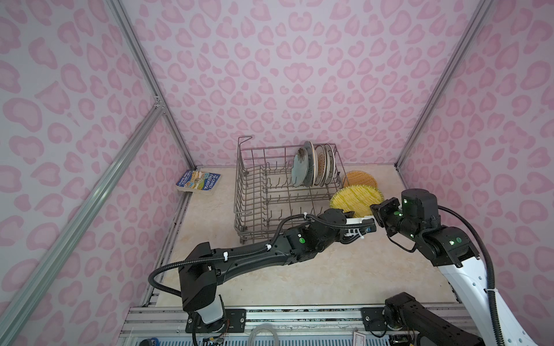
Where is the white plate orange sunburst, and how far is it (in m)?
(322, 162), 0.966 m
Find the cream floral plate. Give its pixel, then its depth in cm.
(328, 149), 97.8 cm
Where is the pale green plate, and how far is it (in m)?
(300, 164), 1.079 m
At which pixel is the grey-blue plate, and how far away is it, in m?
(309, 145), 0.957 m
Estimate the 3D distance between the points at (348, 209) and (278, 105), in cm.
57.6
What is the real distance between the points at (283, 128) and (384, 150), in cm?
58.3
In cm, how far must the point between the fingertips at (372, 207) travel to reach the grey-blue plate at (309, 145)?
39.8
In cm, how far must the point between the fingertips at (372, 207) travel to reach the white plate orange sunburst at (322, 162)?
33.7
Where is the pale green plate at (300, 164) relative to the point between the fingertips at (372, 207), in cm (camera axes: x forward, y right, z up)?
37.7, -20.7, 17.4
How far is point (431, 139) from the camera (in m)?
1.011
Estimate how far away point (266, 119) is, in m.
1.046
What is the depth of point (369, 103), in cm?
98.8
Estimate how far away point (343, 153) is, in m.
1.216
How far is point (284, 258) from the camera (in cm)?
49.9
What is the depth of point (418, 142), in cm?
110.1
